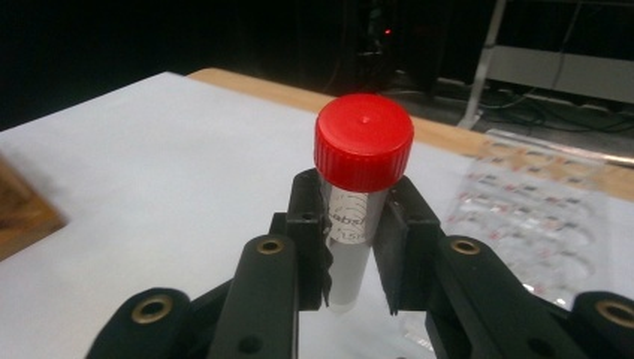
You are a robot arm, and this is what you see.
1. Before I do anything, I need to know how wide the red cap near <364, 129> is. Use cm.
1.7 centimetres
